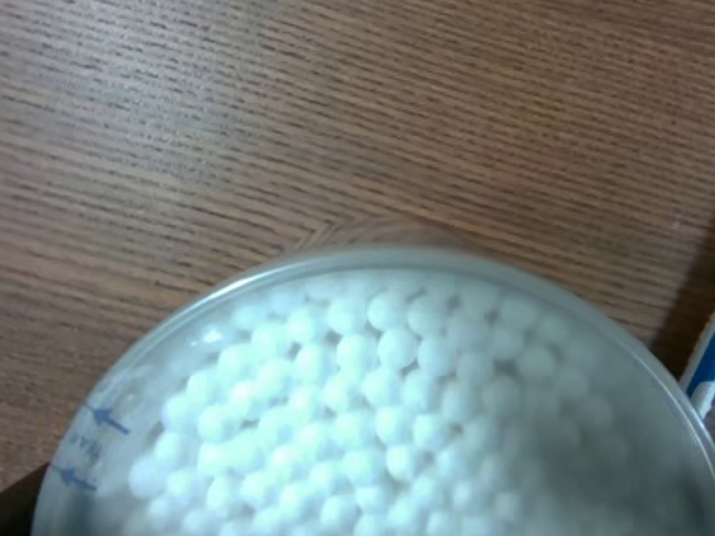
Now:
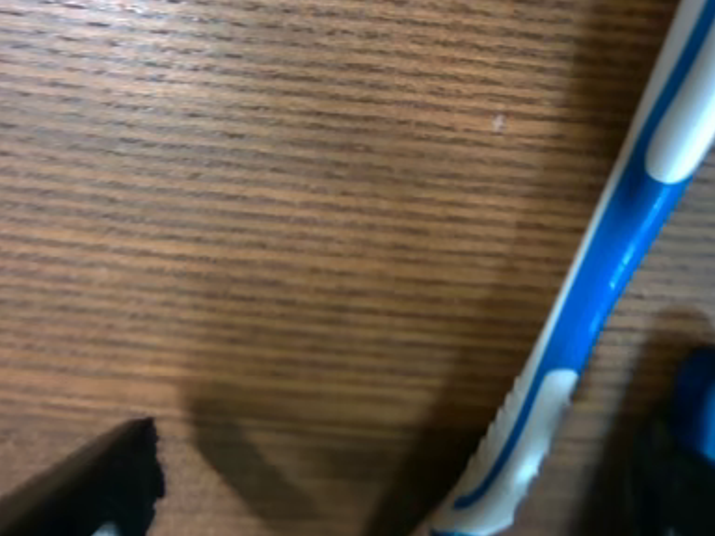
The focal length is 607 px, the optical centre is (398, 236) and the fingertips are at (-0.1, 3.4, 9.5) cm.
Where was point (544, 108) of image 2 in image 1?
[702, 221]
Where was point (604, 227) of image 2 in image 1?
out of view
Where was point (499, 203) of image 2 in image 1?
[669, 274]
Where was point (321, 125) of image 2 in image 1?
[576, 209]
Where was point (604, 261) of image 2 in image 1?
out of view
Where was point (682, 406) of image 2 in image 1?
out of view
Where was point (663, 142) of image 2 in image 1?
out of view
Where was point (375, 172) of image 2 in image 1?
[600, 243]
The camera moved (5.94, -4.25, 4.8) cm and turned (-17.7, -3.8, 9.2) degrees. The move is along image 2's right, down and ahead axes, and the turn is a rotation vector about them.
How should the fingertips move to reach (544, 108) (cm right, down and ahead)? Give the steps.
Match in image 1: (702, 221)
Lens distortion: small
With the camera's turn undone = (702, 221) rotated by (17.7, 3.8, -9.2) degrees = (756, -37)
Parallax in x = 756 - 544 = 212 px
Pixels from centre = 756 - 398 = 358 px
Depth = (focal length × move right - pixels from centre × move ahead) / parallax = (607 × 5.94 - 358 × 4.8) / 212 = (3605.58 - 1718.4) / 212 = 1887.18 / 212 = 8.9 cm
Right of the camera = (x - centre x) × depth / focal length = (544 - 398) × 8.9 / 607 = 2.1 cm
Down from the camera = (y - centre y) × depth / focal length = (108 - 236) × 8.9 / 607 = -1.9 cm
Offset = (right, down, depth) - fingertips = (2.1, -1.9, 8.9) - (-0.1, 3.4, 9.5) = (2.2, -5.3, -0.6) cm
If I closed now, would that point be between the fingertips? no
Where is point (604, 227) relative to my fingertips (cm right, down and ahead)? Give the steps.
Match in image 1: out of view, so can't triangulate
Depth ≈ 8.7 cm
Right of the camera = (x - centre x) × depth / focal length = (604 - 398) × 8.7 / 607 = 3.0 cm
Down from the camera = (y - centre y) × depth / focal length = (227 - 236) × 8.7 / 607 = -0.1 cm
Offset = (right, down, depth) - fingertips = (3.0, -0.1, 8.7) - (-0.1, 3.4, 9.5) = (3.1, -3.5, -0.8) cm
If I closed now, would that point be between the fingertips? no
